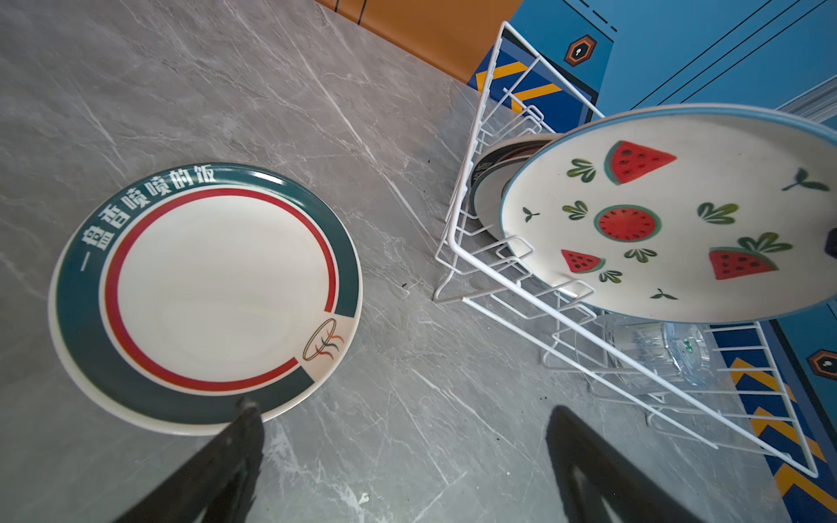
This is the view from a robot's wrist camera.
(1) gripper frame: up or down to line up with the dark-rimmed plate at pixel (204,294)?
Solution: down
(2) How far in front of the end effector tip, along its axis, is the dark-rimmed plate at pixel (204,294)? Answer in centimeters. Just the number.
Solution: 11.3
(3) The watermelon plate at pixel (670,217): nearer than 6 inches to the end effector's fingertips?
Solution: no
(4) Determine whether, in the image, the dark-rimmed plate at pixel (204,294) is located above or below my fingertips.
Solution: above
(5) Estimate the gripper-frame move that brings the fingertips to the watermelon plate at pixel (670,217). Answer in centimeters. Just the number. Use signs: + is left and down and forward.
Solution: [-17.8, -2.2, 12.2]
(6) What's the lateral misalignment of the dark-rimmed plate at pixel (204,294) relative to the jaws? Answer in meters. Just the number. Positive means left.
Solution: 0.141
